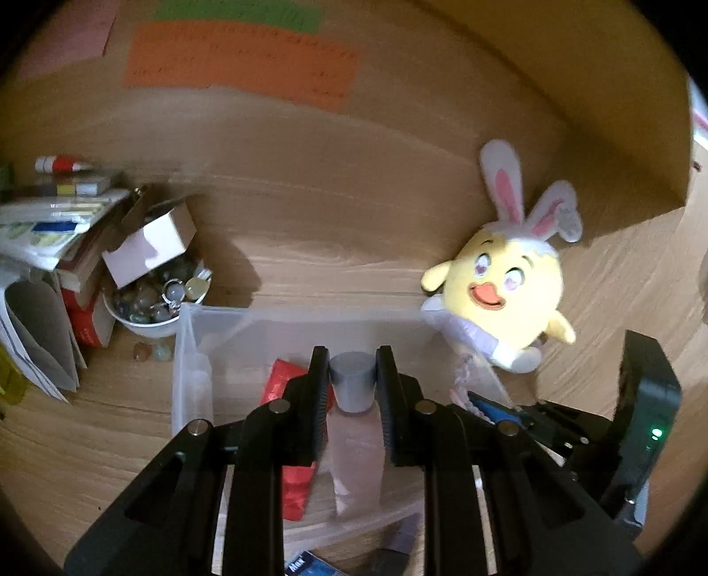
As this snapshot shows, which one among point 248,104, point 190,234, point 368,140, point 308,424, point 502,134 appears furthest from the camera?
point 502,134

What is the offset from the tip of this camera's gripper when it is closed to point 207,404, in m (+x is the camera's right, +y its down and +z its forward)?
(-0.117, 0.059, 0.051)

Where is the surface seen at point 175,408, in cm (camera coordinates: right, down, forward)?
(-9.5, 6.5, 11.3)

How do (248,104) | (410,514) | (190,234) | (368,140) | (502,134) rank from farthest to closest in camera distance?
(502,134)
(368,140)
(190,234)
(248,104)
(410,514)

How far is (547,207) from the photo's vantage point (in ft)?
0.916

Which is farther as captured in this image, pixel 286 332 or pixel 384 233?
pixel 384 233

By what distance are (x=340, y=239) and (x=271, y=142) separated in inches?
5.26

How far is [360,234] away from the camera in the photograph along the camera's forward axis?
30.9 cm

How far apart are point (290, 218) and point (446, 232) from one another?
0.204 m

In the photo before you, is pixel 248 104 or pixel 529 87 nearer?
pixel 248 104

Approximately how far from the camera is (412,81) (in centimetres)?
20.0

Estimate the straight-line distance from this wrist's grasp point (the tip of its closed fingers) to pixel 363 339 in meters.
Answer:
0.118

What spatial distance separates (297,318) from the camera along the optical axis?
0.664 feet

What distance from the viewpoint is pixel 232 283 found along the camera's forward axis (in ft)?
0.960

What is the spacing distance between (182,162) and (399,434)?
256 millimetres

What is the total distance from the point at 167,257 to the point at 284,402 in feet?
0.524

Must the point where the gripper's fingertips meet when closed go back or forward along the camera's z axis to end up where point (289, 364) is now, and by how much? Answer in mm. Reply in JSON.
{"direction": "forward", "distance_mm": 84}

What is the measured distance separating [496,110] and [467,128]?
0.050 metres

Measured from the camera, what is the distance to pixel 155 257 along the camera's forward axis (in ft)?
0.543

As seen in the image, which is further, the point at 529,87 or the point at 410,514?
the point at 529,87

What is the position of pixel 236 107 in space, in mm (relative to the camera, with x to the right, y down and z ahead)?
(-98, -150, 177)

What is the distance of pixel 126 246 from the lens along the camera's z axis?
150mm

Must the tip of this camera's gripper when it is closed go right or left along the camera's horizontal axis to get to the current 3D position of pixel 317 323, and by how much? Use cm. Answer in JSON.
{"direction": "left", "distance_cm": 2.9}

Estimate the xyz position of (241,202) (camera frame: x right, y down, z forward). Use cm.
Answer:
(-10.8, -8.2, 23.8)

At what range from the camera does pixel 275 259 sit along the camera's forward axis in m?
0.294

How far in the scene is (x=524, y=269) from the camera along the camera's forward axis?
0.842ft

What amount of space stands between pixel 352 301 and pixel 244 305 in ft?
0.480
